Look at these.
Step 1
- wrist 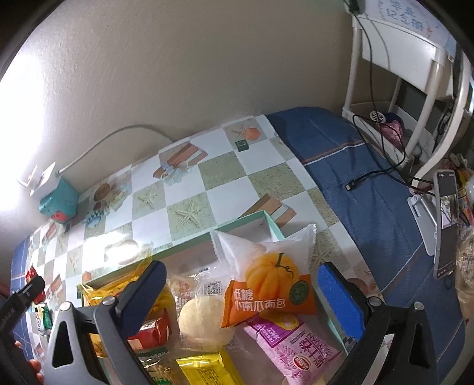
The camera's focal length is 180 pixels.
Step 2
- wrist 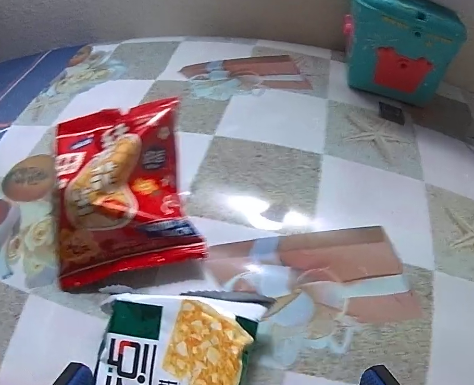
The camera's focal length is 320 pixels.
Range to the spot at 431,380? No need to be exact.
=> It's roughly 11 cm from the lens.
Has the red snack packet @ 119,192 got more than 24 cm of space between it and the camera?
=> nope
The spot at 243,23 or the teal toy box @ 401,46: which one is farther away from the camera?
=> The spot at 243,23 is farther.
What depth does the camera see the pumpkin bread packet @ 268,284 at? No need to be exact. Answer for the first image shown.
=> 13 cm from the camera.
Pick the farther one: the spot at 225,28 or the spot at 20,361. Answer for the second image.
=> My answer is the spot at 225,28.
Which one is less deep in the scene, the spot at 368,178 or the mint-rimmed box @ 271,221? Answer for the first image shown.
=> The mint-rimmed box @ 271,221 is nearer.
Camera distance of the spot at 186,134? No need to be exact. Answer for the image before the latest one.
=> 35 cm, roughly.
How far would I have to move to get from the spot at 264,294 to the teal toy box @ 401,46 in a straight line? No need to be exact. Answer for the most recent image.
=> Close to 19 cm.
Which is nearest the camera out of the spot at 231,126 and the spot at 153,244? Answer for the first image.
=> The spot at 153,244 is in front.
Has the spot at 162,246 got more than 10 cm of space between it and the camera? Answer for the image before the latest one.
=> yep
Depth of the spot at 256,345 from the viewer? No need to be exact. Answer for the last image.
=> The spot at 256,345 sits about 12 cm away.
